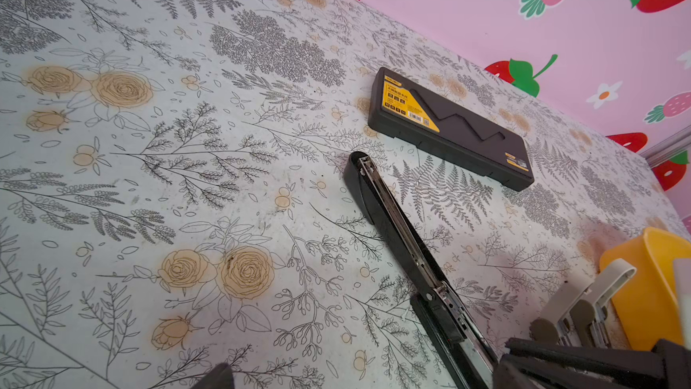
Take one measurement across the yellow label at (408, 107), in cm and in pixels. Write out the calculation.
Actual size ~ 8.2 cm
Edges: (383, 89), (438, 129)
Size in pixels = sqrt((438 - 383)**2 + (129 - 89)**2) = 68 px
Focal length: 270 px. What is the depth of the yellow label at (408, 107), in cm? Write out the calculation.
Distance from the camera = focal length * actual size / size in pixels = 270 * 8.2 / 68 = 32.6 cm
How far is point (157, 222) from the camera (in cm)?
19.3
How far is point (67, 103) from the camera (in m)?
0.204
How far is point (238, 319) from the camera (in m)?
0.186
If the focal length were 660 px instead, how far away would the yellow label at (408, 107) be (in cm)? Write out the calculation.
Distance from the camera = focal length * actual size / size in pixels = 660 * 8.2 / 68 = 79.6 cm
